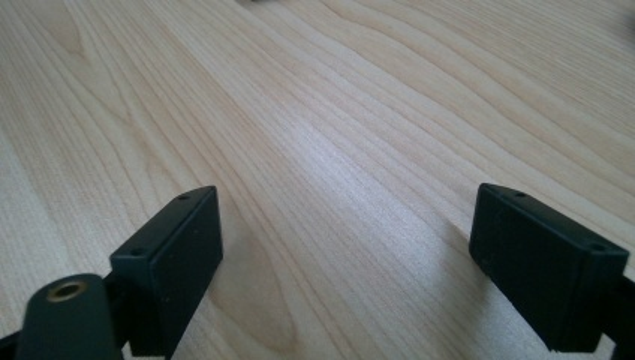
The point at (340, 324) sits 9.2 cm from the camera.
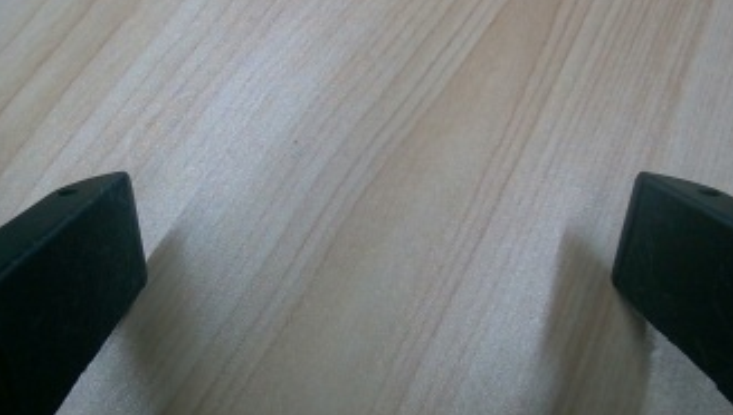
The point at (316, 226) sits 9.9 cm from the camera.
